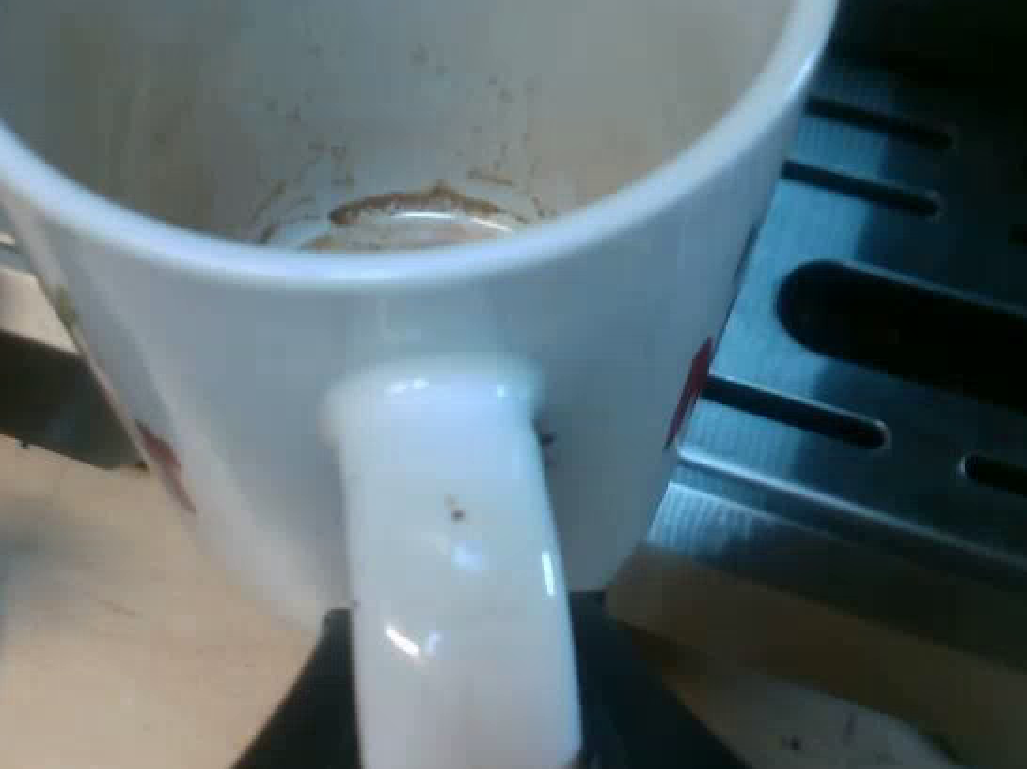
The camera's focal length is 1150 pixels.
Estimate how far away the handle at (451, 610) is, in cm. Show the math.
Physical span ~ 1.6 cm
Edge pixels: (352, 620), (568, 600)
Apparent span = sqrt((568 - 352)**2 + (620 - 600)**2) = 217 px
Depth = focal length * physical span / apparent span = 1150 * 1.6 / 217 = 8.5 cm
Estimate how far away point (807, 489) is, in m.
0.186
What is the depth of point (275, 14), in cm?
14.7
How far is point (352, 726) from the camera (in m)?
0.084
